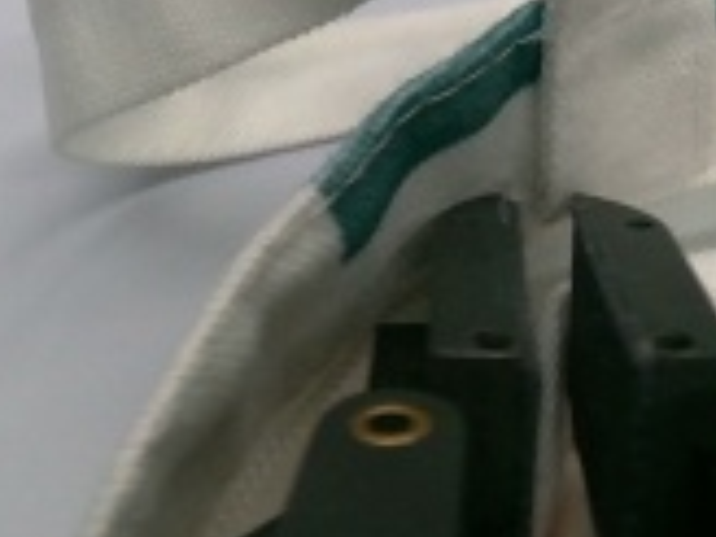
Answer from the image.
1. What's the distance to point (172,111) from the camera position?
Approximately 16 cm.
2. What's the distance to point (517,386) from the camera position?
Approximately 8 cm.
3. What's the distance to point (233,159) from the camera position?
Approximately 16 cm.
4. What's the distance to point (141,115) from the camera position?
Approximately 16 cm.
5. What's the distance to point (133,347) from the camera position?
Approximately 15 cm.
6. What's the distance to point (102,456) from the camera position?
Approximately 14 cm.
